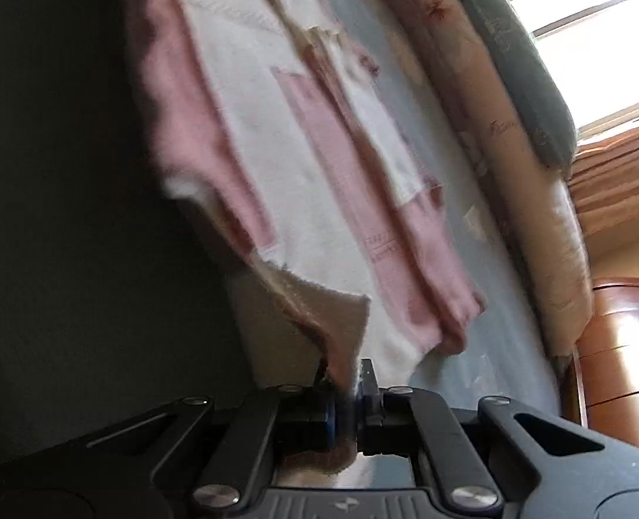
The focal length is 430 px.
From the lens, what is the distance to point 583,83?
2173mm

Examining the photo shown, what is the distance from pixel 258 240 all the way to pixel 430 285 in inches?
8.66

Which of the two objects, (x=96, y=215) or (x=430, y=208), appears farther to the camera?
(x=430, y=208)

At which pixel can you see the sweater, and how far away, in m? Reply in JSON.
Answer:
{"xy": [268, 102], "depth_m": 0.301}

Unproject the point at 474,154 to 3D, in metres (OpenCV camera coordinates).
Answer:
(0.377, -0.259, 1.001)

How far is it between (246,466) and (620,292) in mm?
1778

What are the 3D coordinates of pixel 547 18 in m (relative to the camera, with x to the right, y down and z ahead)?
(1.391, -1.519, 2.136)

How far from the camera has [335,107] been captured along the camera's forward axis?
39.8 centimetres

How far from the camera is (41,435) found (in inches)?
4.48

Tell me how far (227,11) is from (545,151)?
2.958ft

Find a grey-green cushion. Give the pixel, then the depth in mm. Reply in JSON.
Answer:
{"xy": [514, 61], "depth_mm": 929}

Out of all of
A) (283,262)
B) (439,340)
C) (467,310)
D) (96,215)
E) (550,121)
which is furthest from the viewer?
(550,121)

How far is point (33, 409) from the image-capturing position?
0.115 meters

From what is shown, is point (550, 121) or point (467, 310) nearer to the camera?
point (467, 310)

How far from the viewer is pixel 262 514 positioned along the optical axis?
0.053 meters

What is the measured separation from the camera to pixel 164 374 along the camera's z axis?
0.165m

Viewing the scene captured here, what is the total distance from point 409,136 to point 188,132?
439 millimetres

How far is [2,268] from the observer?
4.81 inches

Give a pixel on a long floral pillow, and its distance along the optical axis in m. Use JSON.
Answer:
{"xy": [478, 61], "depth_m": 0.903}

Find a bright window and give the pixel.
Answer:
(613,2)

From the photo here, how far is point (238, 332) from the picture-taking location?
0.204 meters
